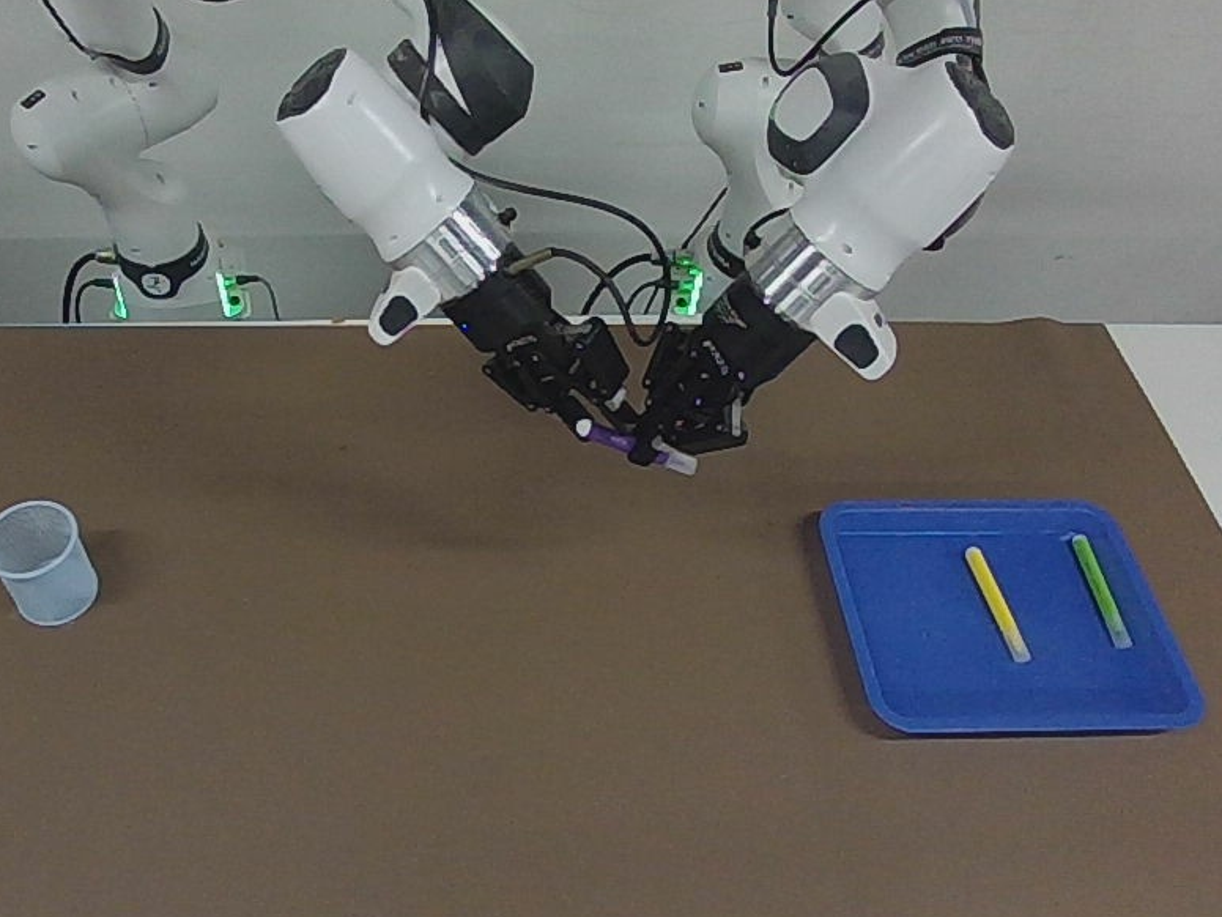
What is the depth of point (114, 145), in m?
1.109
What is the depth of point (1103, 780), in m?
0.907
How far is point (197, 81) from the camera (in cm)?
113.6
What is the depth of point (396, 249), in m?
0.693
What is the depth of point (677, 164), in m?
1.813
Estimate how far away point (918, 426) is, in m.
1.150
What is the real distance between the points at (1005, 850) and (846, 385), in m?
0.557
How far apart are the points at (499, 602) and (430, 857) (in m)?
0.268
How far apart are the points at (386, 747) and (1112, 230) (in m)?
1.926
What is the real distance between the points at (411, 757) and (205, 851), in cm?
20.0
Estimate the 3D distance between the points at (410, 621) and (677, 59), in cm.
116.2
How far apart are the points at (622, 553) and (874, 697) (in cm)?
28.5
